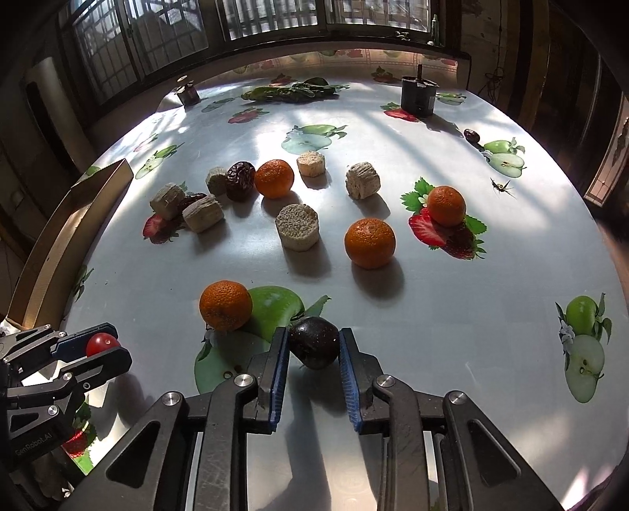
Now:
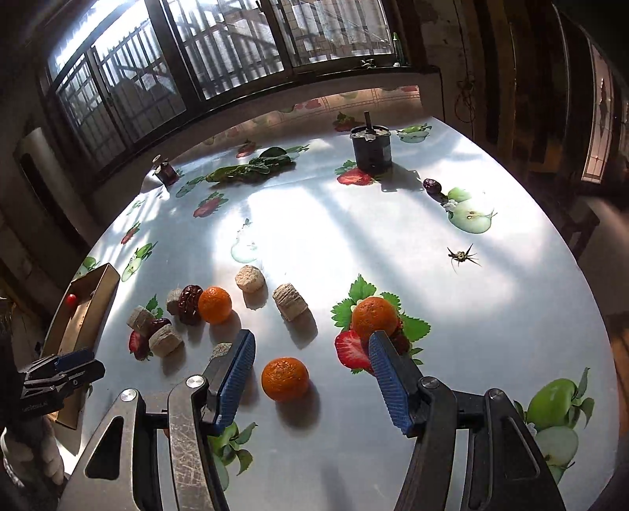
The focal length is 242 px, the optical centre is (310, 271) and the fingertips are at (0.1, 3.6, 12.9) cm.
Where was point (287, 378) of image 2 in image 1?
[382, 233]
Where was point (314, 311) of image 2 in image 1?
[383, 196]
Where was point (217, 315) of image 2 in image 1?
[278, 186]
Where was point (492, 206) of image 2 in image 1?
[522, 162]
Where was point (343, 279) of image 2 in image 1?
[404, 178]
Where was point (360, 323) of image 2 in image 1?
[439, 201]
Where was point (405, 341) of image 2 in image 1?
[469, 232]
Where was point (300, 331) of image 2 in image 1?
[371, 210]
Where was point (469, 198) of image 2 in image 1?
[502, 152]
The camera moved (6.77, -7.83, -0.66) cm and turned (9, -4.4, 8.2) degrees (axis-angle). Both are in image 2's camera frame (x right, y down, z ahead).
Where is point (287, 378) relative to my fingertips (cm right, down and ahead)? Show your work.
In image 1: (382, 233)
Lens distortion: too large to triangulate
Depth by eye ≈ 14.8 cm
Right of the camera ≈ -1.5 cm
Down from the camera ≈ 7.1 cm
From the fingertips = (right, down, depth) - fingertips = (-1.5, 7.1, 14.8) - (0.1, 3.6, 12.9) = (-1.6, 3.5, 1.9) cm
Between the fingers? no
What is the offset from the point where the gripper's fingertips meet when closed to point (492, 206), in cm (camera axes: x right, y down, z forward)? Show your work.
In image 1: (522, 162)
Lens distortion: too large to triangulate
Depth by eye ≈ 20.6 cm
Right of the camera ≈ 20.4 cm
Down from the camera ≈ -7.3 cm
From the fingertips = (right, down, depth) - fingertips = (20.4, -7.3, 20.6) - (0.1, 3.6, 12.9) = (20.3, -10.9, 7.7) cm
Between the fingers? no
